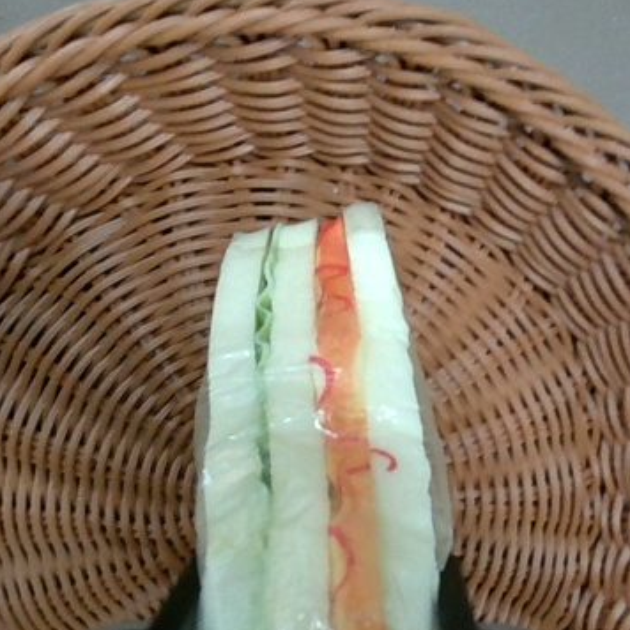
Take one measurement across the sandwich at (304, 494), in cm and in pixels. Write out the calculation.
Real span: about 5.3 cm
Endpoints: (199, 490), (449, 500)
Apparent span = sqrt((449 - 199)^2 + (500 - 490)^2) = 250 px
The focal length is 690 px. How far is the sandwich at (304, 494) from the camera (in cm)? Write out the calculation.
Distance = focal length * real span / apparent span = 690 * 5.3 / 250 = 14.6 cm
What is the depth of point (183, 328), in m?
0.223
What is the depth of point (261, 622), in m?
0.129
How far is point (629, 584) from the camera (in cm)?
22.2
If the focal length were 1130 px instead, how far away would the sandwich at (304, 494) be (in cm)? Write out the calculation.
Distance = focal length * real span / apparent span = 1130 * 5.3 / 250 = 24.0 cm
